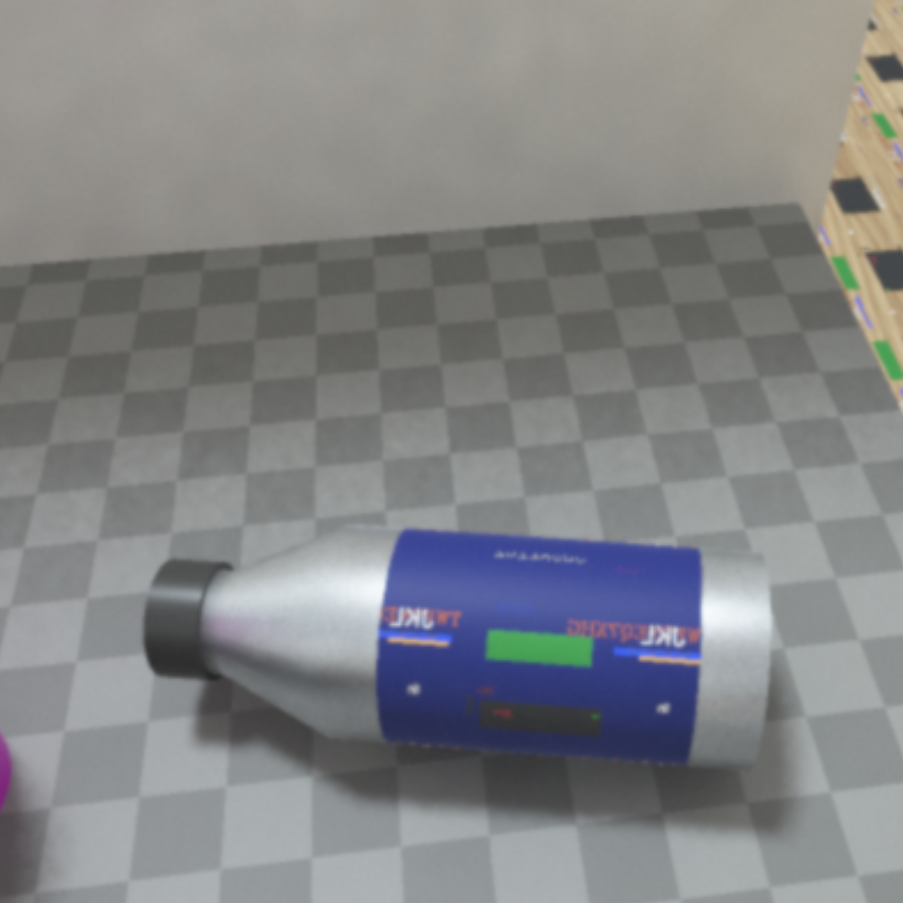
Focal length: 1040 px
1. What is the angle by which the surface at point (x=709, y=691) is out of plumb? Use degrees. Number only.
41
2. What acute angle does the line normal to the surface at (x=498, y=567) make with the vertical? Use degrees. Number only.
8
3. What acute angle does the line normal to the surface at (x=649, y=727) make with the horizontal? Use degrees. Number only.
18
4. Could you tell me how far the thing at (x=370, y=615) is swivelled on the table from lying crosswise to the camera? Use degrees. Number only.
8
